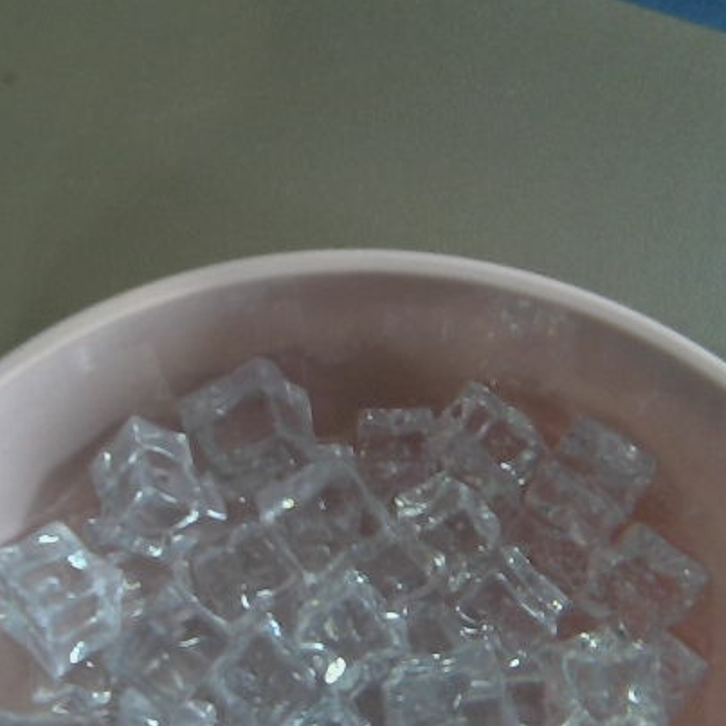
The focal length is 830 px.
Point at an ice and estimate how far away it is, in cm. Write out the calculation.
Pixel: (58, 593)
Edge pixels: (7, 546), (105, 644)
Size in the image = √((105 − 7)² + (644 − 546)²) = 139 px
True size ≈ 3.1 cm
Distance = focal length × true size ÷ size in the image = 830 × 3.1 ÷ 139 = 18.5 cm
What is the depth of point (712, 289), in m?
0.223
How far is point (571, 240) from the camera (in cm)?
22.4
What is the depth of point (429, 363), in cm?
17.9
